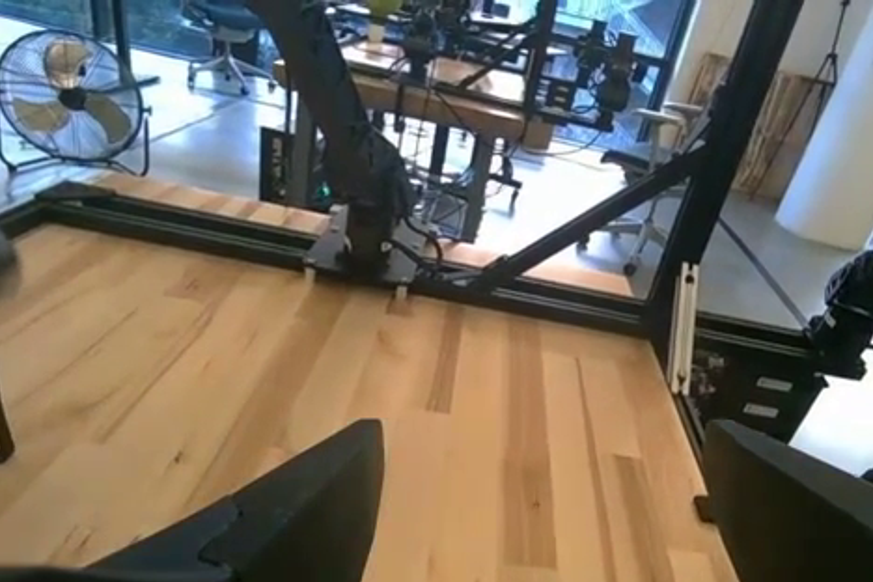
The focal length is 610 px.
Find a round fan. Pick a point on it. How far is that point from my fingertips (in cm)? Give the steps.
Where the fingertips would meet: pixel (556, 448), depth: about 11.0 cm
Round fan: pixel (68, 92), depth: about 294.0 cm
Forward = object depth - fingertip depth = 294.0 - 11.0 = 283.0 cm
Right of the fingertips: about -213.5 cm
Down from the fingertips: about -125.0 cm
Straight-line distance = sqrt(forward^2 + right^2 + down^2) = sqrt(283.0^2 + (-213.5)^2 + (-125.0)^2) = 375.9 cm
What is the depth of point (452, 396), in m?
0.58
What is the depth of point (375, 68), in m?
2.01
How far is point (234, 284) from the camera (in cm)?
67.5
